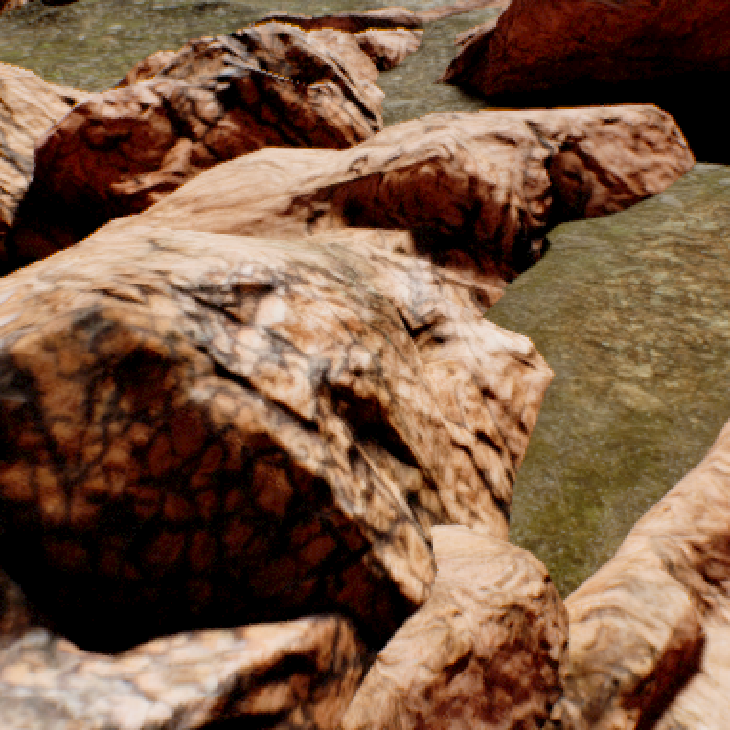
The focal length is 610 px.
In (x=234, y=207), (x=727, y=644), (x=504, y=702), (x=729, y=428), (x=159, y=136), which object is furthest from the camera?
(x=159, y=136)

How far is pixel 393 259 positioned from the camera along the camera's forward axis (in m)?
16.5

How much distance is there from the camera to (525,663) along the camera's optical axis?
26.7 feet

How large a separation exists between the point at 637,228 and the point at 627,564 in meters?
13.9

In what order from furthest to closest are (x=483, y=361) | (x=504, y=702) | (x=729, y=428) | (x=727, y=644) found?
(x=483, y=361), (x=729, y=428), (x=727, y=644), (x=504, y=702)

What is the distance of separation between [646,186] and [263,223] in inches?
549

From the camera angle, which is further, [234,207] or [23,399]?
[234,207]

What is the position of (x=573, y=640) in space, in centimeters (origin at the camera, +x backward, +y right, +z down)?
(-864, 277, 358)

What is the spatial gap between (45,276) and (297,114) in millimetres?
19143

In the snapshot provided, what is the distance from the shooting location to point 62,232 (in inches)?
920

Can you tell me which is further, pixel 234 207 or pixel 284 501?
pixel 234 207

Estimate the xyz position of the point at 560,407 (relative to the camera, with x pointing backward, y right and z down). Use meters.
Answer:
(-14.11, 4.44, 0.88)

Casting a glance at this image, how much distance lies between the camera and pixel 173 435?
7628 millimetres

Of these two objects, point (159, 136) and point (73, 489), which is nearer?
point (73, 489)

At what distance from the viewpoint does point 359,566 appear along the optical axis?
25.5 feet

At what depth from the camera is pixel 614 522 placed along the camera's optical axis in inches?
472

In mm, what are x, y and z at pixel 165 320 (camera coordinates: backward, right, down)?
(-8049, -2611, -615)

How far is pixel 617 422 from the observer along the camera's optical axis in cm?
1367

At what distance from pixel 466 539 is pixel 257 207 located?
1365 centimetres

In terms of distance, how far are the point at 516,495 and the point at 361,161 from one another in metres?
11.7

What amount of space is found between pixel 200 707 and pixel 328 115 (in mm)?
24992

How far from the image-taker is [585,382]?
47.9 ft

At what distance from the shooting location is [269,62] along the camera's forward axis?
27.4 m
